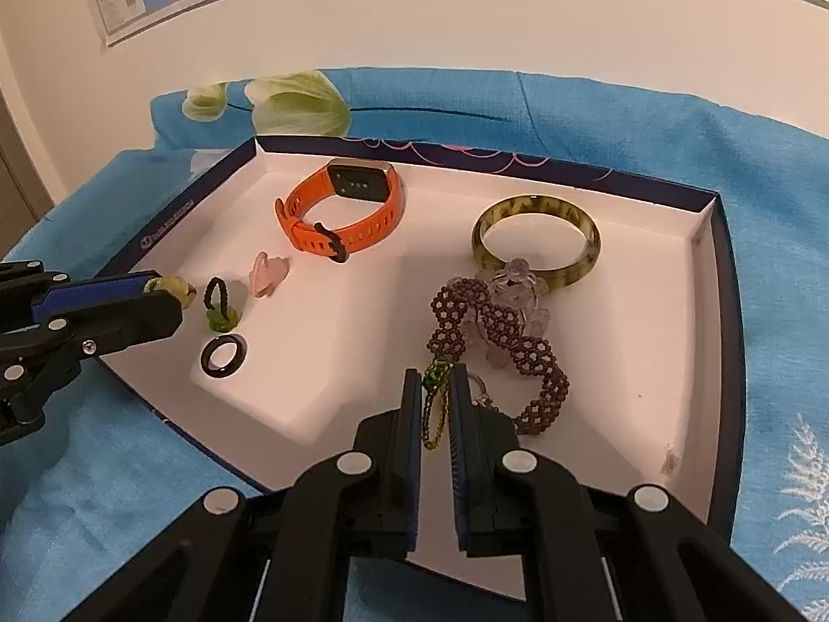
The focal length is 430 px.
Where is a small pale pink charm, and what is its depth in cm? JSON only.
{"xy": [268, 270], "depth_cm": 20.4}
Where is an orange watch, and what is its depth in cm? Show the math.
Position in the image: (360, 179)
Edge pixels: (293, 245), (396, 171)
Size in the image = sqrt((396 - 293)^2 + (245 - 171)^2) = 127 px
True size ≈ 6.7 cm
Distance from the camera = focal length * true size / size in the image = 430 * 6.7 / 127 = 22.7 cm
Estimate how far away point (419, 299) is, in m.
0.188
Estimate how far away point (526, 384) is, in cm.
15.1
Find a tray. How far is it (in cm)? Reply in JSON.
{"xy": [646, 336], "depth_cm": 15.8}
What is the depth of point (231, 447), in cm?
14.5
